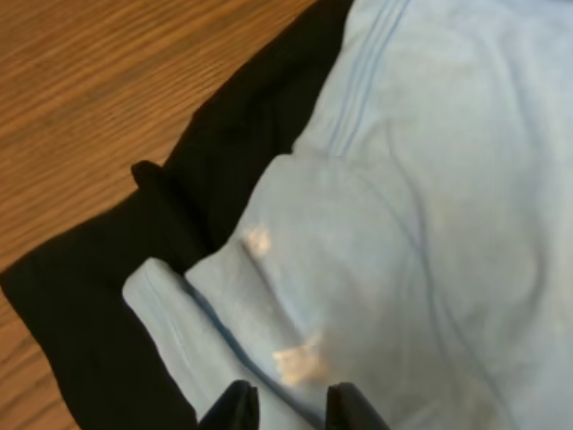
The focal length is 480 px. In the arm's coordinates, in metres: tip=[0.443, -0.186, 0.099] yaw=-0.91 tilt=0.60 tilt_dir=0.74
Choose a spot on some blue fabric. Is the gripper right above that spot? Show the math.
Blue fabric: at (493, 260)
Going straight down, the gripper lands at: (302, 363)
Offset right in the image ≈ 0.075 m
Offset up in the image ≈ 0.039 m
Image right, in the arm's axes = (cos(yaw), sin(yaw)) = (cos(-0.91), sin(-0.91)) = (0.614, -0.790)
Image up, in the arm's axes = (-sin(yaw), cos(yaw)) = (0.790, 0.614)
Move = offset right · image right + offset up · image up = 0.075 · (0.614, -0.790) + 0.039 · (0.790, 0.614) = (0.077, -0.035) m
Goal = tip + move = (0.443, -0.186) + (0.077, -0.035) = (0.520, -0.221) m
Distance to move = √(0.077² + (-0.035)²) = 0.085 m
Lined up (within 0.02 m)? 0.085 ≥ 0.02, so no
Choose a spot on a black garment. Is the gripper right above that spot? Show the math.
Black garment: at (173, 220)
Going straight down, the gripper lands at: (302, 363)
Offset right in the image ≈ -0.051 m
Offset up in the image ≈ 0.053 m
Image right, in the arm's axes = (cos(yaw), sin(yaw)) = (cos(-0.91), sin(-0.91)) = (0.614, -0.790)
Image up, in the arm's axes = (-sin(yaw), cos(yaw)) = (0.790, 0.614)
Move = offset right · image right + offset up · image up = -0.051 · (0.614, -0.790) + 0.053 · (0.790, 0.614) = (0.011, 0.073) m
Goal = tip + move = (0.443, -0.186) + (0.011, 0.073) = (0.454, -0.113) m
Distance to move = √(0.011² + 0.073²) = 0.074 m
Lined up (within 0.02 m)? 0.074 ≥ 0.02, so no
